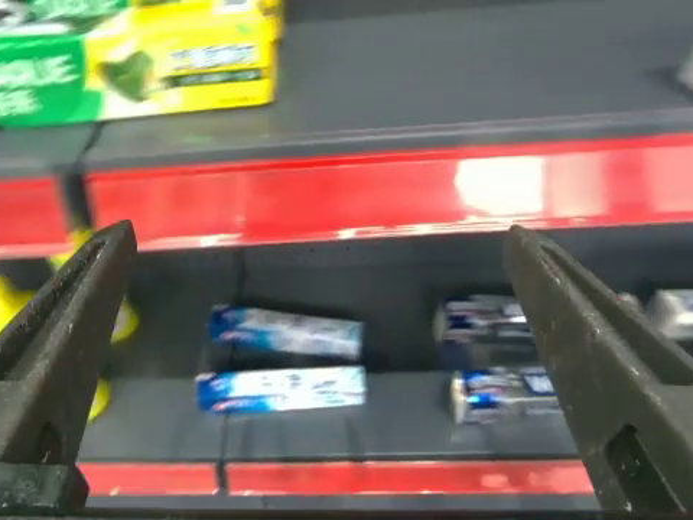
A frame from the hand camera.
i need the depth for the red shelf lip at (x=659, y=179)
~0.216 m.
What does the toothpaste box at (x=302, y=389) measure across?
~0.053 m.
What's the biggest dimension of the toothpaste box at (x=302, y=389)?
~0.212 m.
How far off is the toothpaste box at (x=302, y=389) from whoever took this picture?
~0.595 m.
